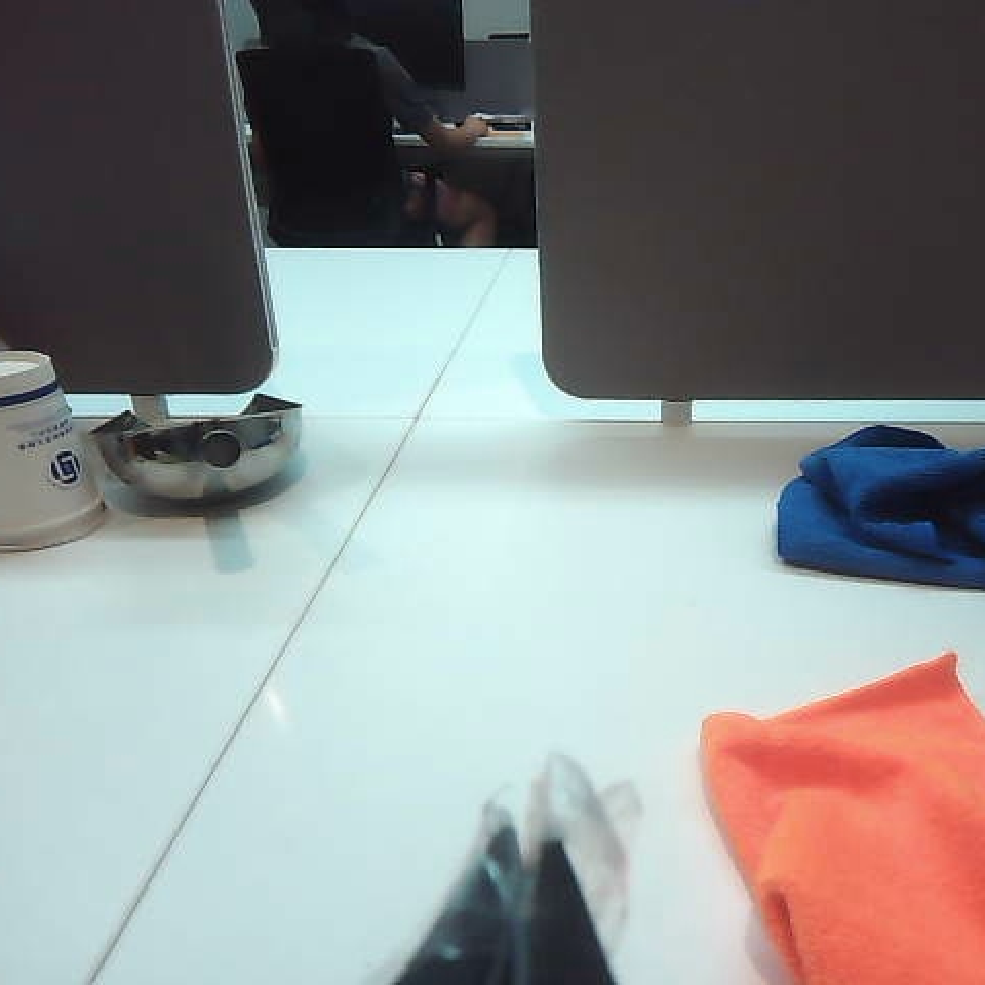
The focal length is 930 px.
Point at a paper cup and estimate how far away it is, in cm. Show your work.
Position in the image: (21, 450)
Edges: (6, 352), (39, 549)
Apparent span = √((39 - 6)² + (549 - 352)²) = 200 px
Physical span ≈ 11.2 cm
Distance = focal length × physical span / apparent span = 930 × 11.2 / 200 = 52.1 cm
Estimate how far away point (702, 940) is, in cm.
29.0
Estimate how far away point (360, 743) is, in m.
0.375
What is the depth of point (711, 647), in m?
0.438
